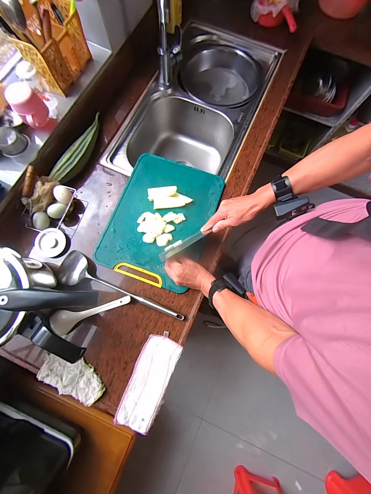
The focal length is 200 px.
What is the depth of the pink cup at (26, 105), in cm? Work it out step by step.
Edge pixels: (8, 85), (47, 123)
Real size ~ 14.5 cm
Apparent size = sqrt((47 - 8)**2 + (123 - 85)**2) = 54 px
Depth = focal length * real size / apparent size = 200 * 14.5 / 54 = 53.7 cm
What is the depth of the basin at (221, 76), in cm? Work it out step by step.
Edge pixels: (180, 76), (262, 76)
Real size ~ 34.3 cm
Apparent size = 262 - 180 = 82 px
Depth = focal length * real size / apparent size = 200 * 34.3 / 82 = 83.7 cm
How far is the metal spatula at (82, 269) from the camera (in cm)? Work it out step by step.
Edge pixels: (57, 279), (184, 317)
Real size ~ 37.2 cm
Apparent size = sqrt((184 - 57)**2 + (317 - 279)**2) = 133 px
Depth = focal length * real size / apparent size = 200 * 37.2 / 133 = 55.9 cm
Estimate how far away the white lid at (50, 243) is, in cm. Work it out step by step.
Edge pixels: (34, 243), (66, 243)
Real size ~ 9.5 cm
Apparent size = 66 - 34 = 32 px
Depth = focal length * real size / apparent size = 200 * 9.5 / 32 = 59.4 cm
